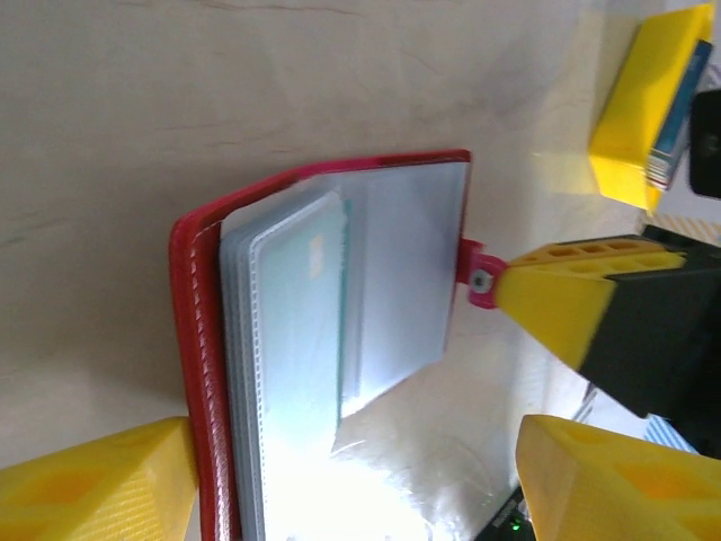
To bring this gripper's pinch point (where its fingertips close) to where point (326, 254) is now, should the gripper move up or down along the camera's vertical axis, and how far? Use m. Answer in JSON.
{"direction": "up", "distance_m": 0.040}

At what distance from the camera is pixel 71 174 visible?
0.298ft

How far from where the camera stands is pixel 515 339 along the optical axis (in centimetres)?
32.5

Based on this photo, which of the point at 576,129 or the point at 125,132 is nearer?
the point at 125,132

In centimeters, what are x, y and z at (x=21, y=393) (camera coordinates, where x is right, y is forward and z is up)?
(-7.3, 9.6, -2.7)

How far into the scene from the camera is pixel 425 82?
164 mm

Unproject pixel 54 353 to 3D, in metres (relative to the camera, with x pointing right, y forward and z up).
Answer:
(-0.067, 0.099, -0.018)

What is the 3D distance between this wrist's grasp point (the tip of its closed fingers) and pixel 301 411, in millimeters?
30

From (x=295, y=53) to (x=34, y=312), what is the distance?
3.56 inches

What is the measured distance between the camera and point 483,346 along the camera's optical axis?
11.17 inches

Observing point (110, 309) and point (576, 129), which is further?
point (576, 129)

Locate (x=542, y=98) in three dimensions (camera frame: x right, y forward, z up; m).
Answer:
(0.103, 0.241, 0.095)

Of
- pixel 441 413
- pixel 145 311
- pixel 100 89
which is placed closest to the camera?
pixel 100 89

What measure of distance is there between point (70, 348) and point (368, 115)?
0.110 metres

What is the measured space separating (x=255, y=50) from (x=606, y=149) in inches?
11.17

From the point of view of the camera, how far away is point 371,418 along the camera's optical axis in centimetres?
20.7

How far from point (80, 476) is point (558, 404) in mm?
524

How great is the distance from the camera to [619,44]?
303mm

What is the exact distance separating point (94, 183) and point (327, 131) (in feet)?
0.225

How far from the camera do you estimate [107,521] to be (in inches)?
2.37

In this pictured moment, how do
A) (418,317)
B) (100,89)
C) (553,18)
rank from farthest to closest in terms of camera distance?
1. (553,18)
2. (418,317)
3. (100,89)

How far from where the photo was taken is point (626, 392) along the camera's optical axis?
0.511 ft

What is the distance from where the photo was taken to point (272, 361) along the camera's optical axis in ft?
0.321

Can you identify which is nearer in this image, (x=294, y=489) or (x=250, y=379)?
(x=250, y=379)

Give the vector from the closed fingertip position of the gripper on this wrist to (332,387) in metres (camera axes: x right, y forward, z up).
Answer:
(-0.008, 0.047, -0.001)

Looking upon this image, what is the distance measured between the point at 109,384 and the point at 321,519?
0.438 feet

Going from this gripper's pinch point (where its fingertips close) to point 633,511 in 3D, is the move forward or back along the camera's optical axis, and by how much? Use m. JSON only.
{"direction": "back", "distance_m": 0.036}
